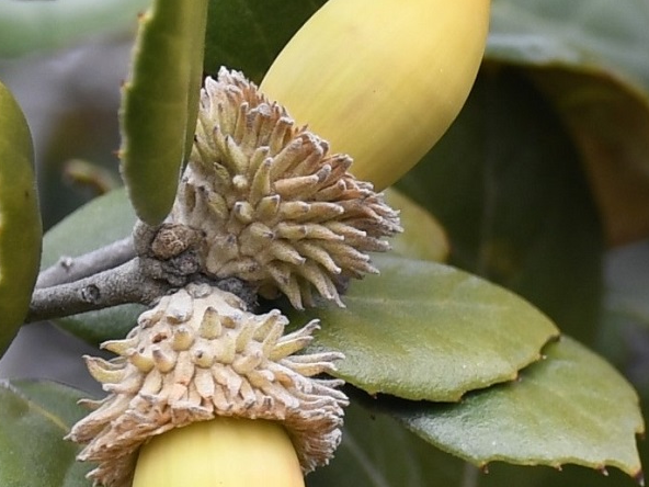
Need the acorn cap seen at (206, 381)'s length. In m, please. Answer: 0.021m.
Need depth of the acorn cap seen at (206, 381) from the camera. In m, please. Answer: 0.179m.
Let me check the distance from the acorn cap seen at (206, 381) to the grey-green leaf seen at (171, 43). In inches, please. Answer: 1.1in.
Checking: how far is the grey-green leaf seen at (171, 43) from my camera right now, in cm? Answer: 16.8cm.
